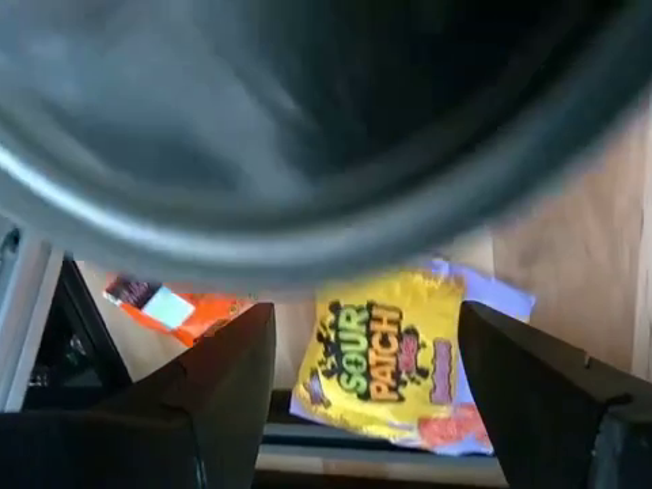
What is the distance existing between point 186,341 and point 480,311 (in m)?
0.136

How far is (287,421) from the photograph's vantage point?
19.0 cm

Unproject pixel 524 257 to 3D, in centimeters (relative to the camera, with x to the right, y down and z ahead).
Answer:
(6.8, 0.4, 14.9)

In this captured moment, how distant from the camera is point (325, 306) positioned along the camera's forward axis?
0.161m

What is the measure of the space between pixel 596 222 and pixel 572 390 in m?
0.093

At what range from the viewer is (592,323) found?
0.498 ft

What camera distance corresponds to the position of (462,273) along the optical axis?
0.506 feet

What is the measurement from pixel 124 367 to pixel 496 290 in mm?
190

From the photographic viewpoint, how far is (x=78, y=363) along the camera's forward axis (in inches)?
9.14

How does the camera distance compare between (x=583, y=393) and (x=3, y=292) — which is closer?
(x=583, y=393)

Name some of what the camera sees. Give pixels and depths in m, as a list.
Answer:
- yellow Sour Patch packet [381, 356]: 0.155 m
- orange packet [182, 311]: 0.178 m

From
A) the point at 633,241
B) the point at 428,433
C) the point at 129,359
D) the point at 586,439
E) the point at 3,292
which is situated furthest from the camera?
the point at 129,359

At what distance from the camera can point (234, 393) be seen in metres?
0.073

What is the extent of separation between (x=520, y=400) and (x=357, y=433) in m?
0.116

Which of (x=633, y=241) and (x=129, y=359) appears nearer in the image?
(x=633, y=241)

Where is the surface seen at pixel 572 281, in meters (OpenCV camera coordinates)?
(0.084, 0.013, 0.147)

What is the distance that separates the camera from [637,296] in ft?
0.471

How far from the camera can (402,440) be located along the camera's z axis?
165mm
